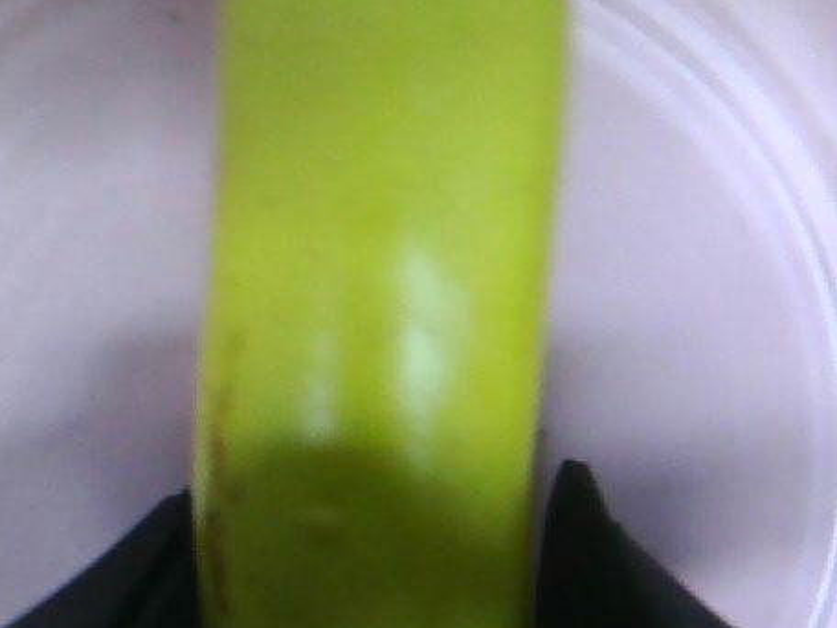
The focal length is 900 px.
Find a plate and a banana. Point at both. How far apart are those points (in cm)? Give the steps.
Plate: at (764, 335), depth ≈ 14.0 cm
Banana: at (379, 335), depth ≈ 9.0 cm
Difference in the image plane ≈ 5.9 cm
Depth difference = 14.0 - 9.0 = 5.0 cm
Straight-line distance = √(difference in the image plane² + depth difference²) = √(5.9² + 5.0²) = 7.7 cm
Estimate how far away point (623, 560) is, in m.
0.102
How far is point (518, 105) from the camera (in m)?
0.096
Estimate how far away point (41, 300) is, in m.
0.120
